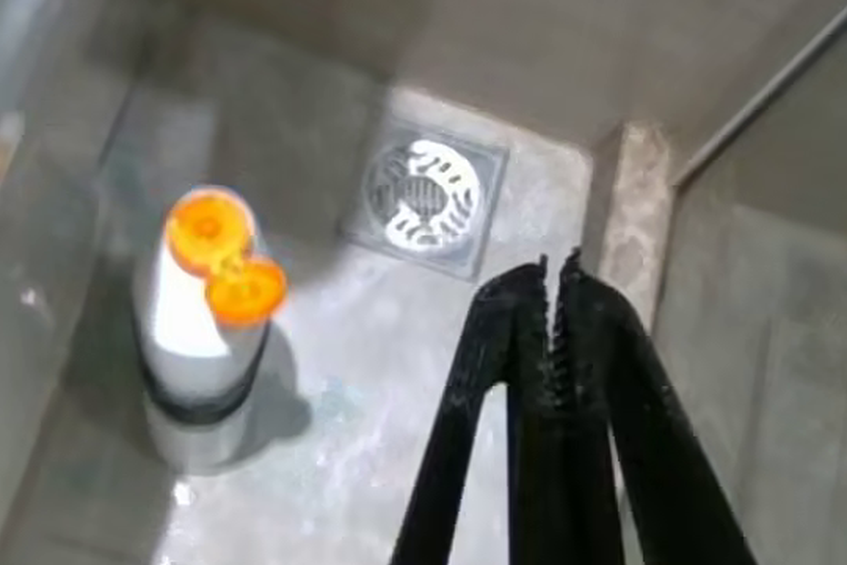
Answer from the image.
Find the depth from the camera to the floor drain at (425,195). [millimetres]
704 mm from the camera.

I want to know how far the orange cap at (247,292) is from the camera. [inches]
Looks like 14.9 in.

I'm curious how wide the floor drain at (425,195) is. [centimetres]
The floor drain at (425,195): about 9.4 cm.

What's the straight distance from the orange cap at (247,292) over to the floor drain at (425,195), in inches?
Somewhere around 13.4 in.

